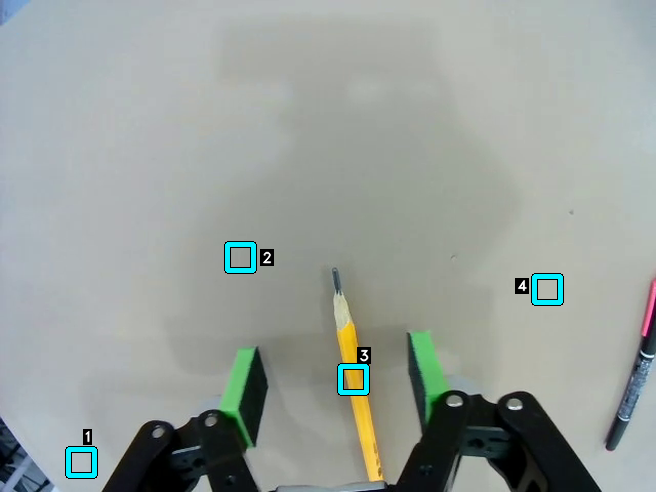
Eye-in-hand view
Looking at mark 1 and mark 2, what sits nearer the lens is mark 2.
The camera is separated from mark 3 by 15.7 cm.
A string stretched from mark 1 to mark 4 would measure 33.1 cm.
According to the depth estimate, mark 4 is 14.7 cm from the camera.
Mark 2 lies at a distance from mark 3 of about 7.1 cm.
